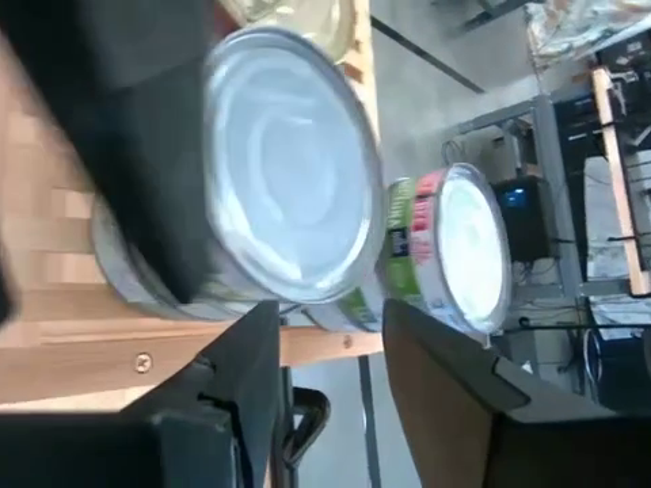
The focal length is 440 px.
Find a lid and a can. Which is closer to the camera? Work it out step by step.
Lid: pixel (294, 189), depth ≈ 14.6 cm
Can: pixel (448, 255), depth ≈ 20.0 cm
Depths: 14.6 < 20.0
Closer: lid
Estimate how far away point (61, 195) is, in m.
0.18
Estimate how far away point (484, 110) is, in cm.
313.5
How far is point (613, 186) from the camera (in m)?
2.21
